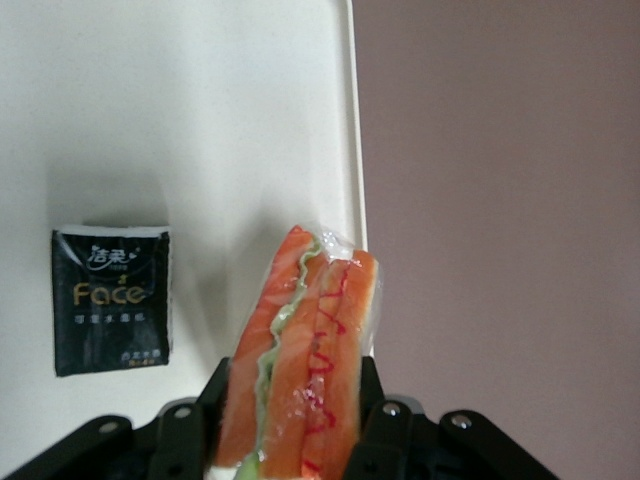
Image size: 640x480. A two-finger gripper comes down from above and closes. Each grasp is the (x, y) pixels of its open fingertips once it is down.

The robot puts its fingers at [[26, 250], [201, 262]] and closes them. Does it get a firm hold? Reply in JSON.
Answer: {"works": true}

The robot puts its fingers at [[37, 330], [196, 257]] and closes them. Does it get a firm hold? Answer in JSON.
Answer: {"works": true}

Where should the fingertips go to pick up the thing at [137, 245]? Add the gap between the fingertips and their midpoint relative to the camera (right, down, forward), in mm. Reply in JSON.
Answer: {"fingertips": [[39, 297], [192, 291]], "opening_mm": 76, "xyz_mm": [-113, 30, 211]}

